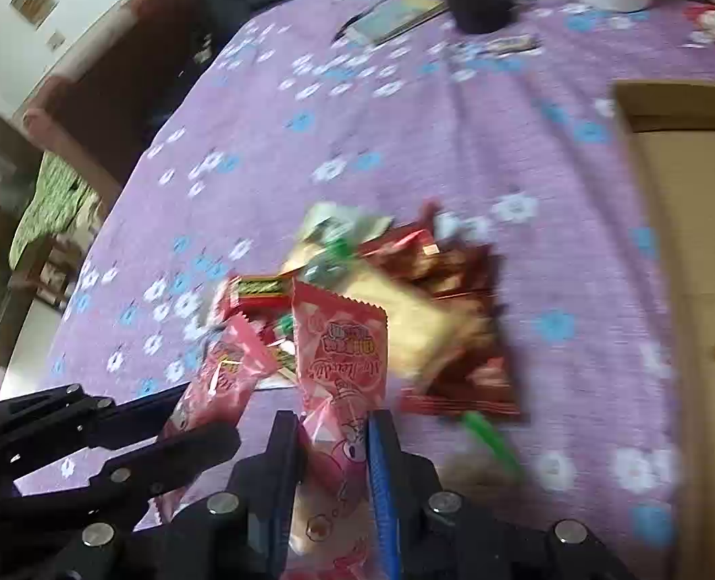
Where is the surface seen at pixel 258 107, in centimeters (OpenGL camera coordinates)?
(-10.9, 20.8, -42.8)

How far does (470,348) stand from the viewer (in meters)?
0.175

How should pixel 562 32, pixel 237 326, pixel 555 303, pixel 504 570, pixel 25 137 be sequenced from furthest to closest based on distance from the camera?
pixel 25 137 → pixel 562 32 → pixel 555 303 → pixel 237 326 → pixel 504 570

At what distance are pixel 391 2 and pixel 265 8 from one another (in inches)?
46.13

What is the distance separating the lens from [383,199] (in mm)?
279

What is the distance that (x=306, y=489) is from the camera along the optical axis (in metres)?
0.104

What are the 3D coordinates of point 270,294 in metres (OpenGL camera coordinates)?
(-0.051, -0.002, -0.239)

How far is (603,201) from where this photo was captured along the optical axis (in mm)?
205

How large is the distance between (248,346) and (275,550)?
0.092 m

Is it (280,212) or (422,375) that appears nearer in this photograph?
(422,375)

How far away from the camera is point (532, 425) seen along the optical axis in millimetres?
173

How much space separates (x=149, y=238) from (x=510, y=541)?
0.417 m

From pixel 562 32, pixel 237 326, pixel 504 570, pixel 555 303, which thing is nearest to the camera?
pixel 504 570

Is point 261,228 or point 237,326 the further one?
point 261,228

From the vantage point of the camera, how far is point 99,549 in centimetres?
5.5

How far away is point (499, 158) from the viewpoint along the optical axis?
0.827ft

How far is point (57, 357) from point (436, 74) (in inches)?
18.53

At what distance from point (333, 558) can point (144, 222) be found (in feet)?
1.342

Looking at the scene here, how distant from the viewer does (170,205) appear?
0.400m

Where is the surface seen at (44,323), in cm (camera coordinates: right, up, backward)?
(-200.6, -18.7, -211.5)

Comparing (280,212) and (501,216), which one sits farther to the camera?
(280,212)

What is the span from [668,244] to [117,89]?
1.576 m

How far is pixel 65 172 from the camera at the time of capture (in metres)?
1.939
